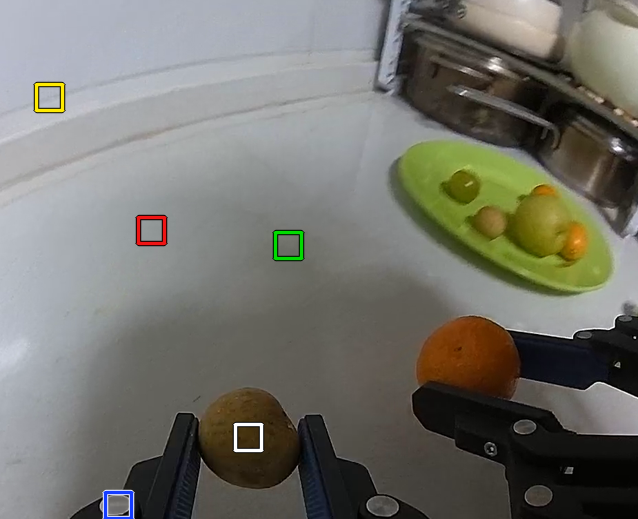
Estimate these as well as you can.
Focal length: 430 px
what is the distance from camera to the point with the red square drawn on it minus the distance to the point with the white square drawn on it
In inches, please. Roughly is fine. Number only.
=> 7
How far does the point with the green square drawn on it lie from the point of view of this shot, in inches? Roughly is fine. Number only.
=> 11
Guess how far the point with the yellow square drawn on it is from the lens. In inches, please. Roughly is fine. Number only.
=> 12
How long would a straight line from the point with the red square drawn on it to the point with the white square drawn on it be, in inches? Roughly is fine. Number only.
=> 8
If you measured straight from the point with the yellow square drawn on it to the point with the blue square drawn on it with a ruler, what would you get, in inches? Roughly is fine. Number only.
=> 14
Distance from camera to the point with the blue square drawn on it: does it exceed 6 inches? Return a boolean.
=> False
